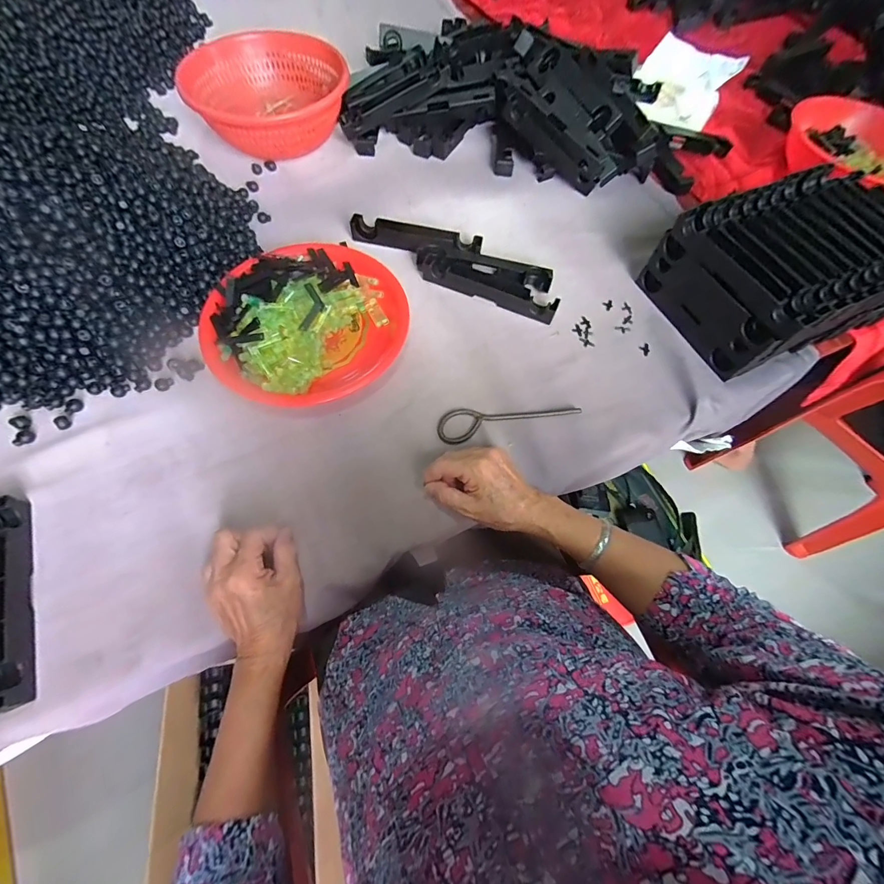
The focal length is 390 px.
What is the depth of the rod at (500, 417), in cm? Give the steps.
Endpoints: (444, 443), (579, 407)
Physical size: about 17.2 cm
Size in pixels = sqrt((579 - 444)^2 + (443 - 407)^2) = 140 px
Distance = focal length * physical size / size in pixels = 390 * 17.2 / 140 = 47.9 cm
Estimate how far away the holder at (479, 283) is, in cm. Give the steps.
Endpoints: (416, 252), (559, 303)
Physical size: about 21.8 cm
Size in pixels = sqrt((559 - 416)^2 + (303 - 252)^2) = 152 px
Distance = focal length * physical size / size in pixels = 390 * 21.8 / 152 = 55.9 cm
